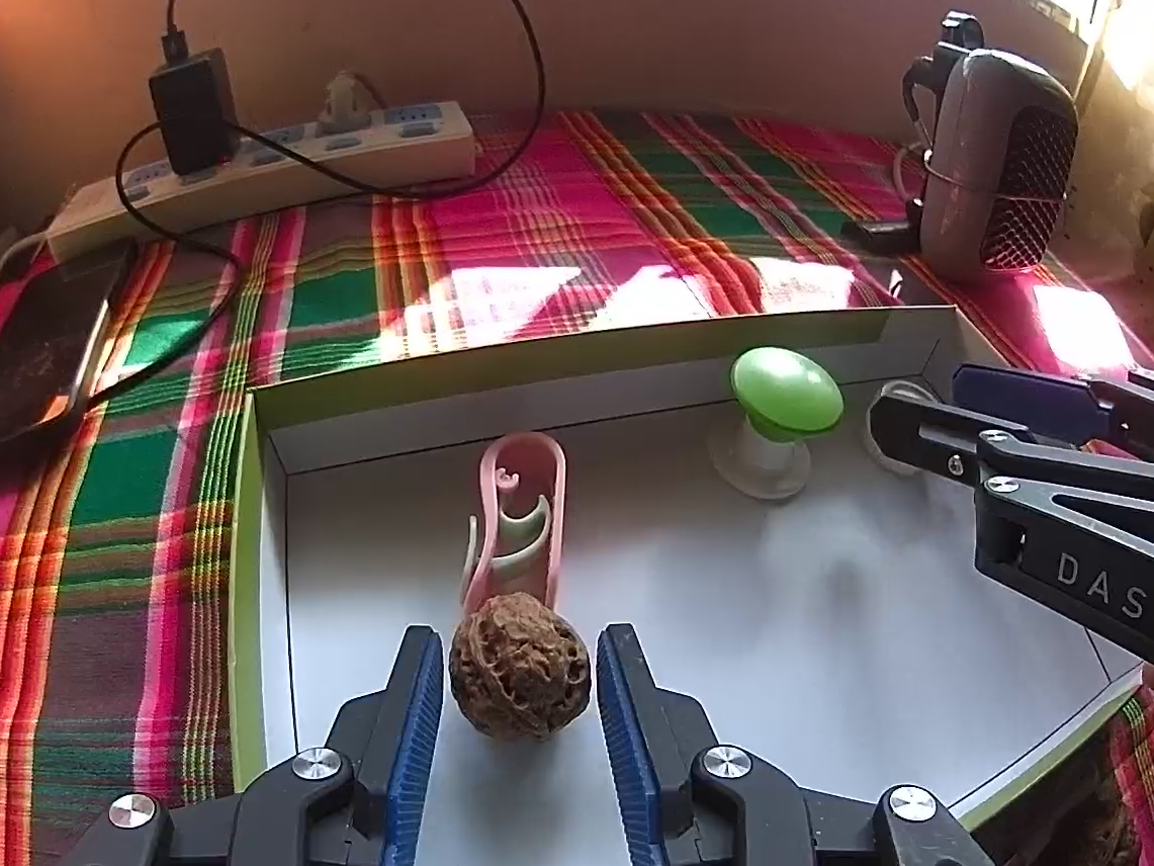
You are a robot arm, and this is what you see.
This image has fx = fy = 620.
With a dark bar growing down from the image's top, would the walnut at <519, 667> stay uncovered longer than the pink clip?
yes
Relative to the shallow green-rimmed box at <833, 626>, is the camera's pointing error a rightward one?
no
